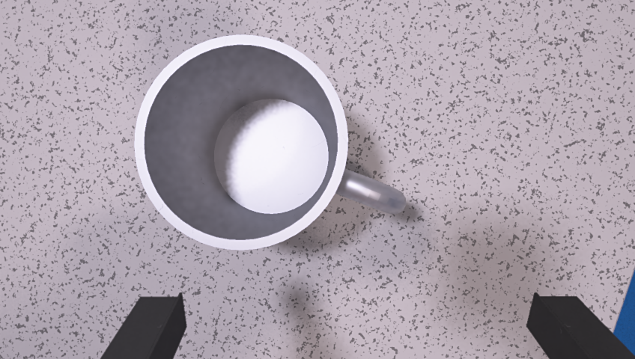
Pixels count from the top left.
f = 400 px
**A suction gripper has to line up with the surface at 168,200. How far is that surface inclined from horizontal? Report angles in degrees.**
~89°

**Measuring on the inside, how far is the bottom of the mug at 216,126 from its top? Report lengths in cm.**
~6.2 cm

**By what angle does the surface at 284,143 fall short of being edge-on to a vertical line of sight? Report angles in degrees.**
~90°

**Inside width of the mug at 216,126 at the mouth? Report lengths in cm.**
~6.7 cm

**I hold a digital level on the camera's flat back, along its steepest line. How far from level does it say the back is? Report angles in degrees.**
~3°

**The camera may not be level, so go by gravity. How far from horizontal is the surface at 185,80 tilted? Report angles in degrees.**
~89°

